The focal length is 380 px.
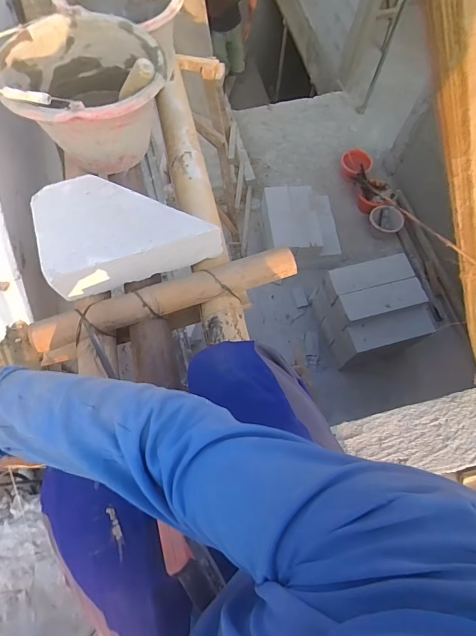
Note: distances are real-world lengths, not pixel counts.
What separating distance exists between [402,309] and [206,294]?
230.4cm

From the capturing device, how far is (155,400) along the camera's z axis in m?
0.301

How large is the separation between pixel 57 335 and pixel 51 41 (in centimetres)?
57.6

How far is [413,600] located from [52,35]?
3.231 feet

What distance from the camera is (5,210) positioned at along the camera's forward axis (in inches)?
30.11

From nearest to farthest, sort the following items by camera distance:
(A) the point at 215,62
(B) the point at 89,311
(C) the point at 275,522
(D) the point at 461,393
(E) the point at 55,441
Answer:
1. (C) the point at 275,522
2. (E) the point at 55,441
3. (B) the point at 89,311
4. (D) the point at 461,393
5. (A) the point at 215,62

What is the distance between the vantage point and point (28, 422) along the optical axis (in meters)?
0.285

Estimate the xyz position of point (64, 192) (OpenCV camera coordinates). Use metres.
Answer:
(-0.320, -0.230, 0.700)

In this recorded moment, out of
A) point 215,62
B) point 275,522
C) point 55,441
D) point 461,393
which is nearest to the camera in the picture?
point 275,522

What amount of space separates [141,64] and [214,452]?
677 mm

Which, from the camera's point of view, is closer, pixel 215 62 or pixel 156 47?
pixel 156 47

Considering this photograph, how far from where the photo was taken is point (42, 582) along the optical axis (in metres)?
0.645

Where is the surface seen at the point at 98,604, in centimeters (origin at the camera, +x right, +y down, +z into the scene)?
(-16.3, 33.5, 44.5)

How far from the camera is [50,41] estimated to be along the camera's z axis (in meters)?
0.744

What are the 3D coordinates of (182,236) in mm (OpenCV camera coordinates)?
(-99, -145, 678)

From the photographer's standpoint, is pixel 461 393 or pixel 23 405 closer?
pixel 23 405

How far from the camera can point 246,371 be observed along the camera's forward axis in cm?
56.3

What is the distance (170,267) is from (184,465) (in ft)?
1.740

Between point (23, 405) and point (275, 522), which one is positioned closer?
point (275, 522)

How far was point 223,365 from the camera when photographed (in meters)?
0.569

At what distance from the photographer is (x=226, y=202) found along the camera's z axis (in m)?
2.627

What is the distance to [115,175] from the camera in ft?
2.770

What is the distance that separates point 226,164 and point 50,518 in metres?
2.147
